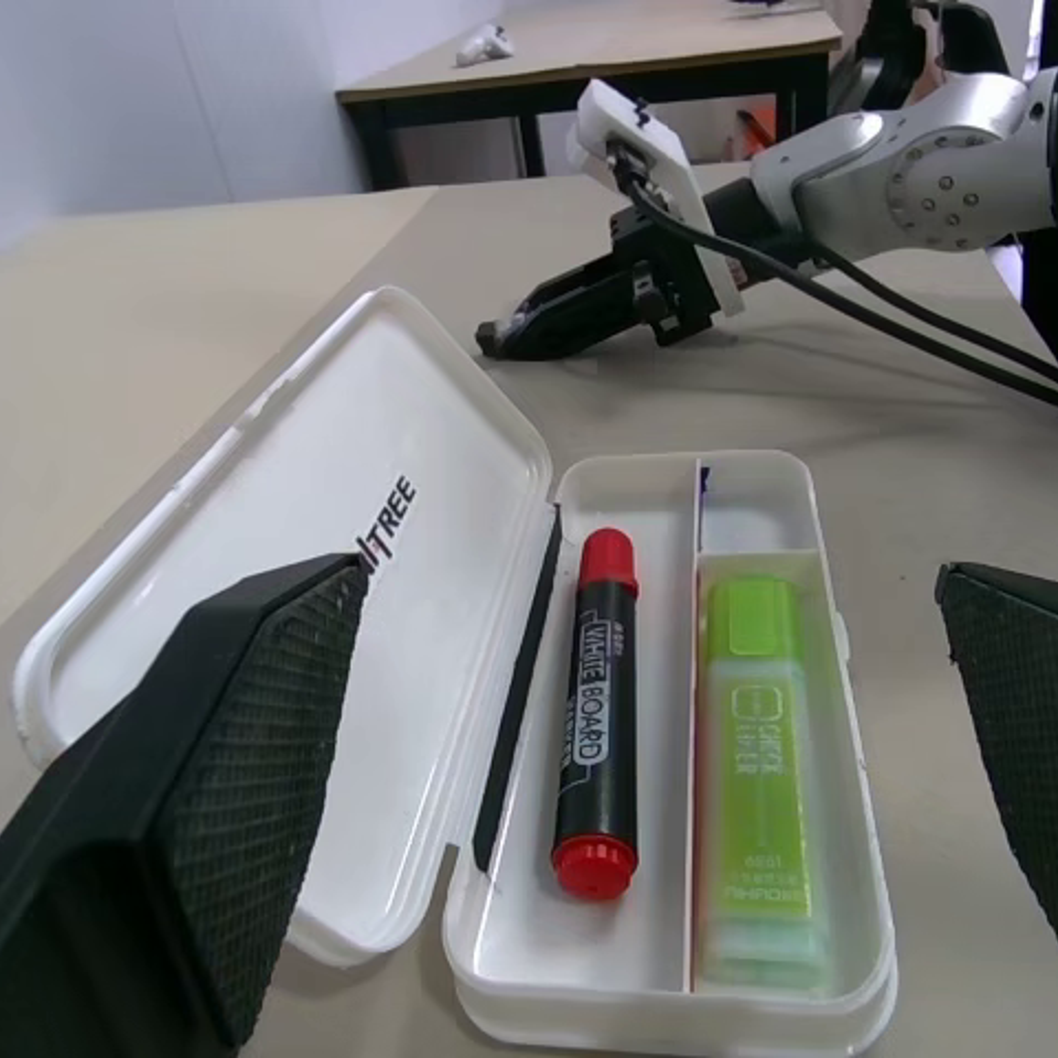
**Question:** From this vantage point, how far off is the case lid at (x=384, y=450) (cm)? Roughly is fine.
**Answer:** 23

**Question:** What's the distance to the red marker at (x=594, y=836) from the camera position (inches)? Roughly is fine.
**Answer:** 7

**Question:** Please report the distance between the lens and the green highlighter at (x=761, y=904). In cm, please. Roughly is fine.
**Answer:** 17

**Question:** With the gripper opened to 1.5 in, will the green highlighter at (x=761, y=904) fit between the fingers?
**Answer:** yes

